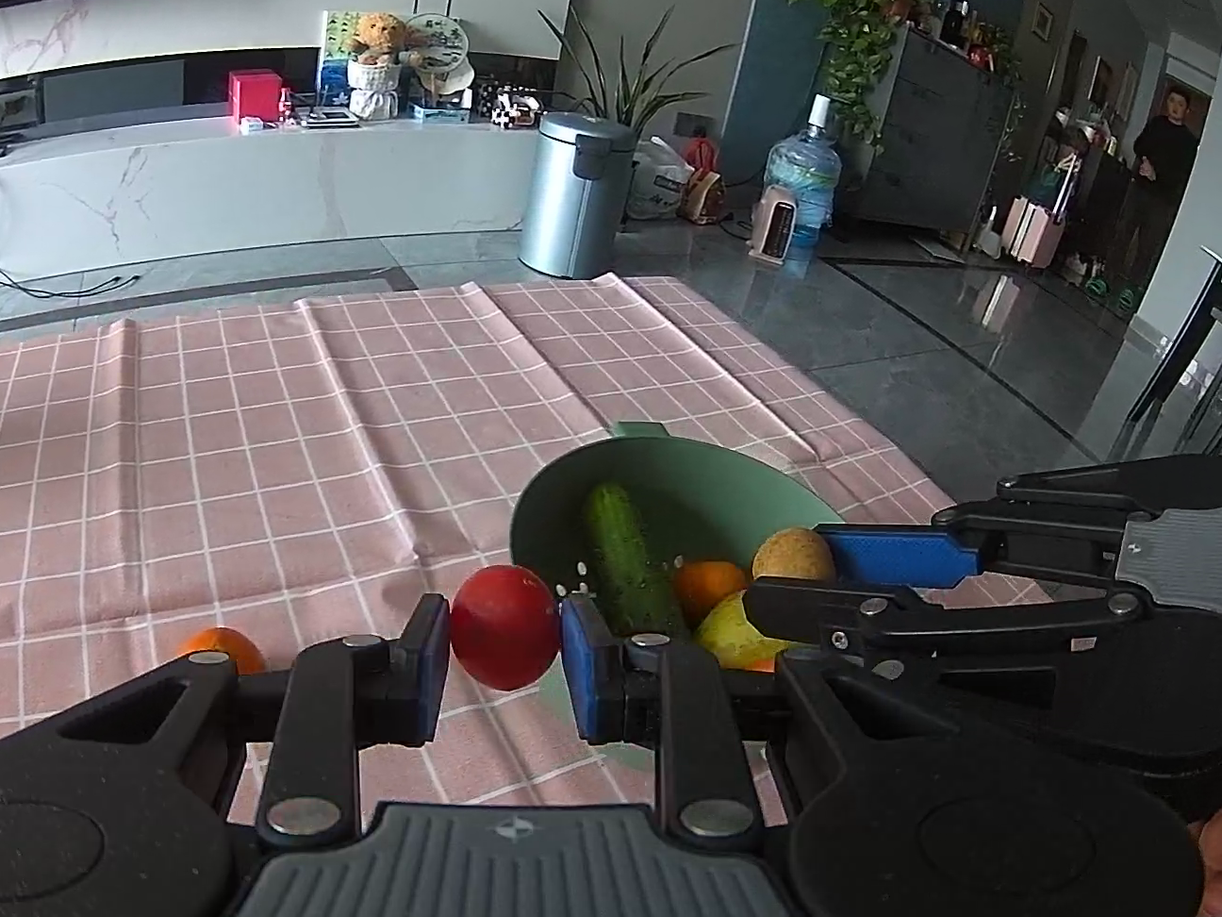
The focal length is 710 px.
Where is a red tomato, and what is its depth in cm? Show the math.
Position in the image: (506, 626)
Edge pixels: (505, 565), (505, 691)
Span in pixels = 691 - 565 = 126 px
True span ~ 2.8 cm
Distance from the camera = focal length * true span / span in pixels = 710 * 2.8 / 126 = 15.8 cm
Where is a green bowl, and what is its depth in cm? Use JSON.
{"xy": [698, 475], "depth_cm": 39.9}
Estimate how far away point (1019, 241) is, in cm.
313.6
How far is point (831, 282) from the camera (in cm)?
214.7
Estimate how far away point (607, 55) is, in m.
2.017
